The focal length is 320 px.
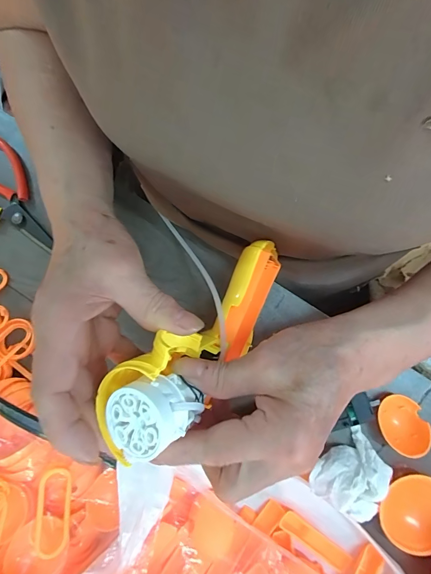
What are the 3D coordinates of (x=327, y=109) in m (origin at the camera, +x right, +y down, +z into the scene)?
(0.048, -0.075, 0.137)

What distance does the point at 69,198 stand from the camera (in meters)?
0.20

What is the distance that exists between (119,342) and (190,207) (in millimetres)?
107

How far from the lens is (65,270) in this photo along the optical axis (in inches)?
6.59

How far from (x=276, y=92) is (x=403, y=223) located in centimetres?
8.6

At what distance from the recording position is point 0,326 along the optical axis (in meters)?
0.28

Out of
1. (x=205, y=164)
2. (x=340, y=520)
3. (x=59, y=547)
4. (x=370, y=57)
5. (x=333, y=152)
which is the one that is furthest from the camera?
(x=340, y=520)

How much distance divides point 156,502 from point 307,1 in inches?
11.27

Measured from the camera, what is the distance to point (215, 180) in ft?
0.61

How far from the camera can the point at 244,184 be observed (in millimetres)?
179

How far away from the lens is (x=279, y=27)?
12.4 centimetres

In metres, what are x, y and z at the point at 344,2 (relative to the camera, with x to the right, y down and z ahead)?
(0.044, -0.097, 0.111)

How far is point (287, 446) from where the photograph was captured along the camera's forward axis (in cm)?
14.5

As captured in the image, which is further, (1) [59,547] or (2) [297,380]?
(1) [59,547]

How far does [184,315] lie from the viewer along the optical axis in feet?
0.57

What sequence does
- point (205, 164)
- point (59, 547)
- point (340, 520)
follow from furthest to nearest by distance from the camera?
1. point (340, 520)
2. point (59, 547)
3. point (205, 164)

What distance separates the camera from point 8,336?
28.5 cm

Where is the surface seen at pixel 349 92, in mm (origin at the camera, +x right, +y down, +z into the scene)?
(54, -78, 129)

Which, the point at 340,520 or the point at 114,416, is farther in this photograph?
the point at 340,520

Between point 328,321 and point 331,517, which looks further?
point 331,517

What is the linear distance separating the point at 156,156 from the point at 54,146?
77 millimetres

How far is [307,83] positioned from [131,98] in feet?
0.29

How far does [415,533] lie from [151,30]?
13.84 inches
